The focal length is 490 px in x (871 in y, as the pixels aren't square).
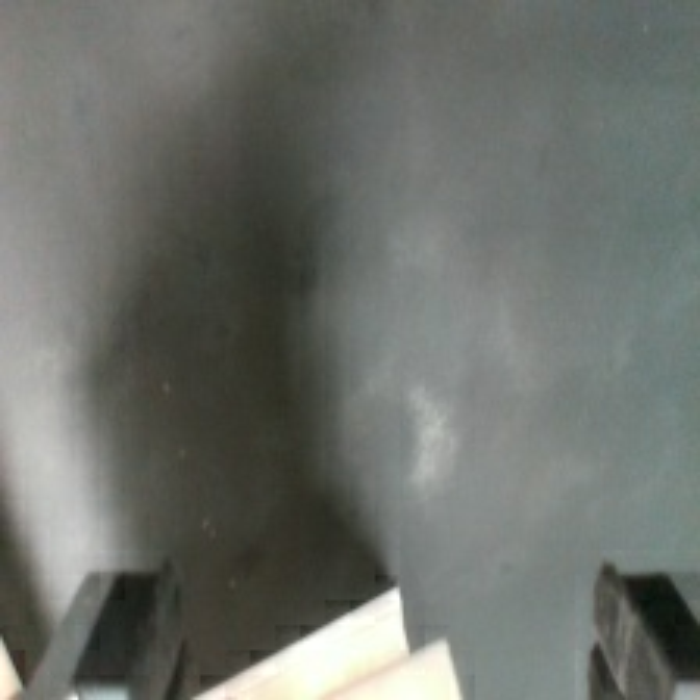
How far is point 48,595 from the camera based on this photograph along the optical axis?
0.461 feet

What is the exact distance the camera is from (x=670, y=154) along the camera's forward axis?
0.146 meters

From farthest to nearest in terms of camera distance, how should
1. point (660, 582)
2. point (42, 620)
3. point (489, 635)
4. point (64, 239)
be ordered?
point (489, 635) → point (42, 620) → point (64, 239) → point (660, 582)

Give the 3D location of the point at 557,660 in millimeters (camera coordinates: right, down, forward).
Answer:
(82, 72, 199)

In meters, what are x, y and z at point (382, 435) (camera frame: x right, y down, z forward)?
(0.009, 0.016, 0.151)

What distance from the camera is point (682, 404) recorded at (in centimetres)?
17.5

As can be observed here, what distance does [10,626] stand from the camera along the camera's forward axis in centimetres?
14.1

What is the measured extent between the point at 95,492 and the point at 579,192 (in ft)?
0.471

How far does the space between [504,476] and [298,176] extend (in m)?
0.091

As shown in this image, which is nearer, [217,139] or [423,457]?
[217,139]

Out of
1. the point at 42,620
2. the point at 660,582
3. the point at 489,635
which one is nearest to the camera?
the point at 660,582

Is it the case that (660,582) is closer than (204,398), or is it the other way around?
(660,582)

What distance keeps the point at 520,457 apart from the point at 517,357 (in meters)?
0.023

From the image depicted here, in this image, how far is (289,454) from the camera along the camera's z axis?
145mm

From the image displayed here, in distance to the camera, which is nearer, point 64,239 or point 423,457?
point 64,239

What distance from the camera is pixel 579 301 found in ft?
0.502

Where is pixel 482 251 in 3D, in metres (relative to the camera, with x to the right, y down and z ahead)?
(0.037, -0.015, 0.141)

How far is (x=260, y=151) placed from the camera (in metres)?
0.120

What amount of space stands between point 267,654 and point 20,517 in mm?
75

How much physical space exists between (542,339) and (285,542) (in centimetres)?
8.7

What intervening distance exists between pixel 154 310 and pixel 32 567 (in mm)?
57

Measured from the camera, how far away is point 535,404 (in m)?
0.161

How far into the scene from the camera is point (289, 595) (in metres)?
0.160
